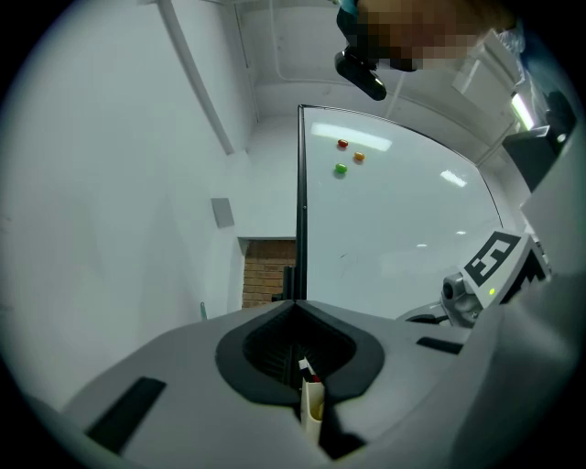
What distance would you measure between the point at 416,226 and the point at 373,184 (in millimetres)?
140

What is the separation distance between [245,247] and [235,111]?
1.230m

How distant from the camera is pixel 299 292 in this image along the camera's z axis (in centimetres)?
20.8

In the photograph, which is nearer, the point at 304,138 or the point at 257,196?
the point at 304,138

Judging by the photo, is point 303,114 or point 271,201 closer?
point 303,114

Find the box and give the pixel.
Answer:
[312,412]

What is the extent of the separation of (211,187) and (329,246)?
3.149 ft

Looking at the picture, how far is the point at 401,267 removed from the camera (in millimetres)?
227

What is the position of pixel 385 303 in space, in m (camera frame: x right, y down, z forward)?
(0.163, 0.125, 0.206)

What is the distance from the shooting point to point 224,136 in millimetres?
886

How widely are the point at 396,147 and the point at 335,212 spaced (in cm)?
35.2

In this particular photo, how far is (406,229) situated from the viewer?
0.251 m

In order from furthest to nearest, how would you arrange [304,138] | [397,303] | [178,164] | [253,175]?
[253,175] → [178,164] → [304,138] → [397,303]

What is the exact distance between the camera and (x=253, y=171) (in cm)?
118.8

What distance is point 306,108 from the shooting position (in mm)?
390

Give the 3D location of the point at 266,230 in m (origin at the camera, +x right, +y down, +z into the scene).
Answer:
(-0.199, -0.028, 1.010)

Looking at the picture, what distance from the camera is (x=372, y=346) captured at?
1.65 inches

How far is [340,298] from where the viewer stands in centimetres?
21.0
